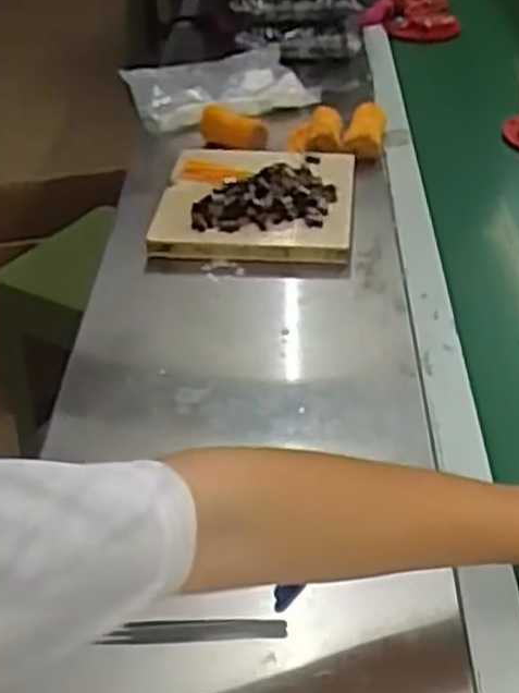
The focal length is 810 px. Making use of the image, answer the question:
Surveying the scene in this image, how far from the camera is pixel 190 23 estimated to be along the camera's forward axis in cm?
141.4

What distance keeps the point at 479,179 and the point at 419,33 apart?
363 mm

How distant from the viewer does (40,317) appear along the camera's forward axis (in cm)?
132.3

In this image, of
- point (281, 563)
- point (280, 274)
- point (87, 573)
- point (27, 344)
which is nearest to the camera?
point (87, 573)

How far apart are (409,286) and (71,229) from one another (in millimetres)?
859

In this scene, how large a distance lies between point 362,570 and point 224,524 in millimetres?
93

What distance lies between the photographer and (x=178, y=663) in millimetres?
496

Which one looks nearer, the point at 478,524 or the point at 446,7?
the point at 478,524

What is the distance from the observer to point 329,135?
3.249 ft

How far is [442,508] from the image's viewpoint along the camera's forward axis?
42.3cm

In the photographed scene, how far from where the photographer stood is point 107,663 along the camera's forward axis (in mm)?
487

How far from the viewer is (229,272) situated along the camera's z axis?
824 mm

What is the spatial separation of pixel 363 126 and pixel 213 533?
0.710 meters

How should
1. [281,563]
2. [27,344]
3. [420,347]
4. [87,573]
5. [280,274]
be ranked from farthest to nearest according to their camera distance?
[27,344] > [280,274] > [420,347] > [281,563] > [87,573]

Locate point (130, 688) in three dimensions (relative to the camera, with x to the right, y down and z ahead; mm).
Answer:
(-84, 219, 495)

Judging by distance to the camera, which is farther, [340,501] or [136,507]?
[340,501]

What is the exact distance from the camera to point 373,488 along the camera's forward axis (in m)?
0.409

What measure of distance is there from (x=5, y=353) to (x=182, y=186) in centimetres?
62.7

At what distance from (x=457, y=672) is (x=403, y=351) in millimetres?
280

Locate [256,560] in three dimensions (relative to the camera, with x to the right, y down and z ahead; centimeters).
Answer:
(-0.2, 10.6, 39.1)

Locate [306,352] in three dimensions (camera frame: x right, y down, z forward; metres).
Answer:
(0.042, 0.009, 0.732)

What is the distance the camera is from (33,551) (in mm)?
295
